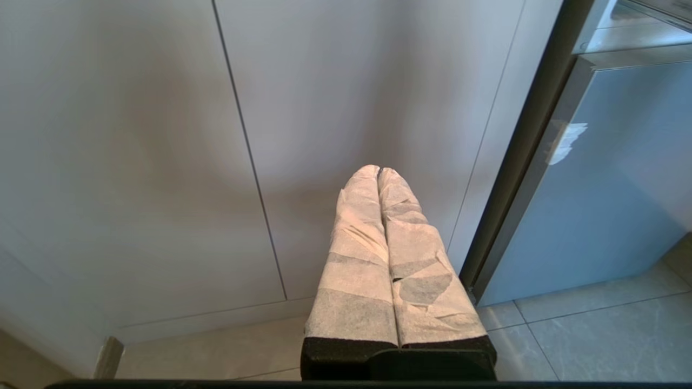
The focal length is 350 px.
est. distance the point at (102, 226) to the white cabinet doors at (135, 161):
6.6 inches
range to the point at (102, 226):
25.3 inches
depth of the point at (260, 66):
20.1 inches
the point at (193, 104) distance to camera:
20.7 inches
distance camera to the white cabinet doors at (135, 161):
22.4 inches
